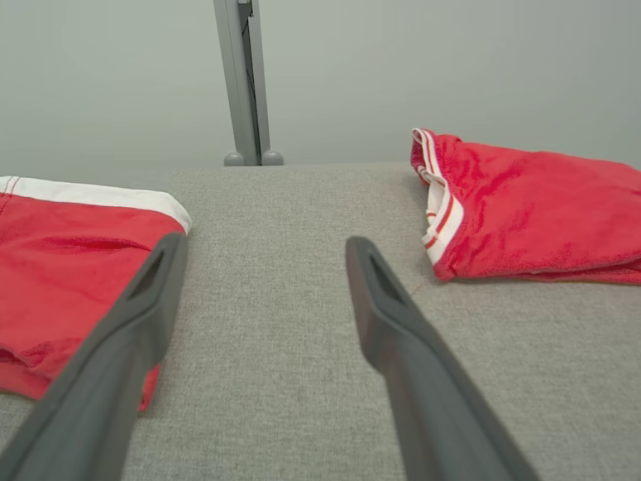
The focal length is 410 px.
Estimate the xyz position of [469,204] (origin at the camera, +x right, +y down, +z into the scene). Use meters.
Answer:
(0.108, -0.027, 0.317)

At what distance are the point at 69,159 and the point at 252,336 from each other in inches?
27.41

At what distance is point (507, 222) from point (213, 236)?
8.53 inches

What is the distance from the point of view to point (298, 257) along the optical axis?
0.995ft

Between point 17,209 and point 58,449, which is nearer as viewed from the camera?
point 58,449

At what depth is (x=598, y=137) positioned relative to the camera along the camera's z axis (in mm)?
716

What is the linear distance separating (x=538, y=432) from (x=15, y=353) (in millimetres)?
258

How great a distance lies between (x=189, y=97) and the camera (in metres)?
0.665

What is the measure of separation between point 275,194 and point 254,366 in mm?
193

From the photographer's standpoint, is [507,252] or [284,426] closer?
[284,426]

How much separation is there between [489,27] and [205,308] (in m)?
0.594

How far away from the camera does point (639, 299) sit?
0.925ft

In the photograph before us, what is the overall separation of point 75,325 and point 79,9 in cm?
60.5

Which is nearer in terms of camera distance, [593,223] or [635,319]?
[635,319]

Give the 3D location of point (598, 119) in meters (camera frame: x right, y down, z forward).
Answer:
(0.442, -0.195, 0.696)

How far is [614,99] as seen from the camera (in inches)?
26.62

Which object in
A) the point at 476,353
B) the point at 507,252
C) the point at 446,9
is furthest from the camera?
the point at 446,9

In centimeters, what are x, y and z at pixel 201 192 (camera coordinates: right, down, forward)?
(-11.9, -4.7, 39.0)

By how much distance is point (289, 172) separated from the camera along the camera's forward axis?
43.5cm

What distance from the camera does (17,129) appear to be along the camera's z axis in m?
0.695

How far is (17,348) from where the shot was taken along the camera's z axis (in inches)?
7.20

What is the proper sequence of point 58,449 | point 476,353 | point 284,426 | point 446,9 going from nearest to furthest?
point 58,449
point 284,426
point 476,353
point 446,9

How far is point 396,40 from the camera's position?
2.045 feet
